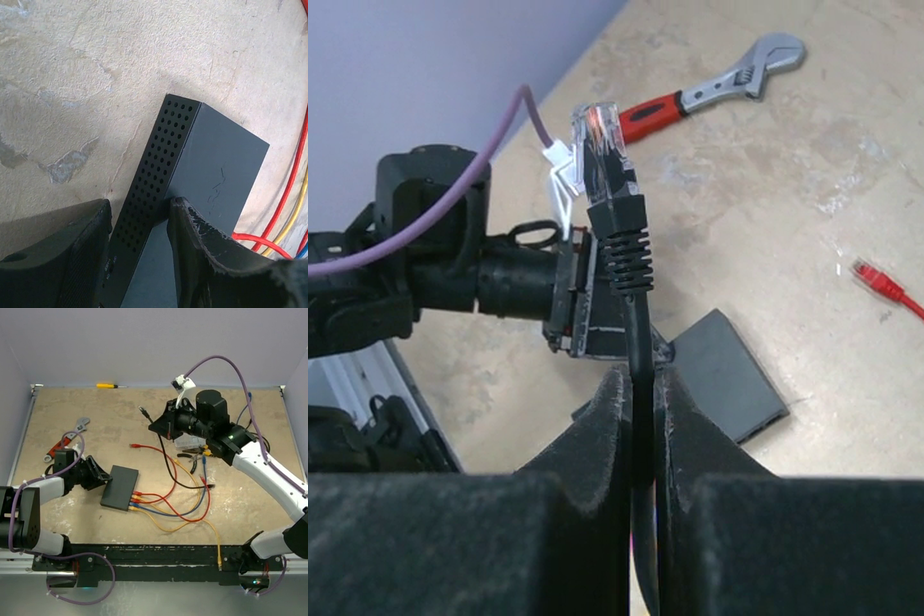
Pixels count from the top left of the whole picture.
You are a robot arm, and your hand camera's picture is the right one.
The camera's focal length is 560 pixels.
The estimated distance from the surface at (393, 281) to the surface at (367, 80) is 340 mm.
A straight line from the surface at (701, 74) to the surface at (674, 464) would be 560 mm long.
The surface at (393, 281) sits 383 mm from the camera.
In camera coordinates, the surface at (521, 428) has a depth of 545 mm.
